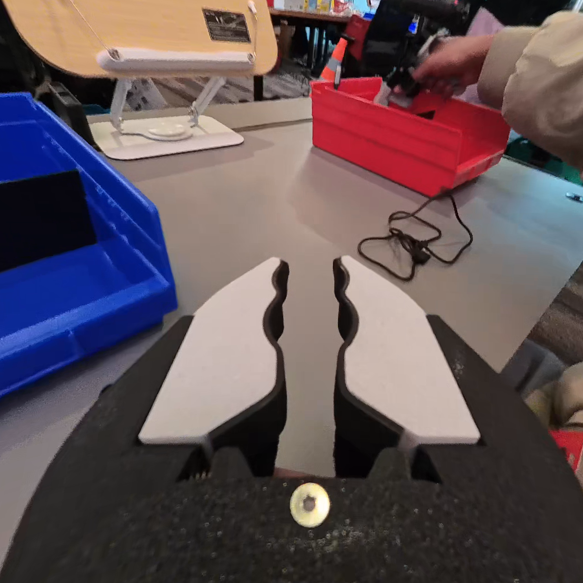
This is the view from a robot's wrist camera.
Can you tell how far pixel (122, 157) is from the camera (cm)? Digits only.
47.6
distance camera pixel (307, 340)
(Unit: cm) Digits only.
26.0
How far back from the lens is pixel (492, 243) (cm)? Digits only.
38.9
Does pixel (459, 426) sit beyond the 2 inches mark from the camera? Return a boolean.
True
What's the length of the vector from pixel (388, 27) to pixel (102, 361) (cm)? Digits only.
331.4
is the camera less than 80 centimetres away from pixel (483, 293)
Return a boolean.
True
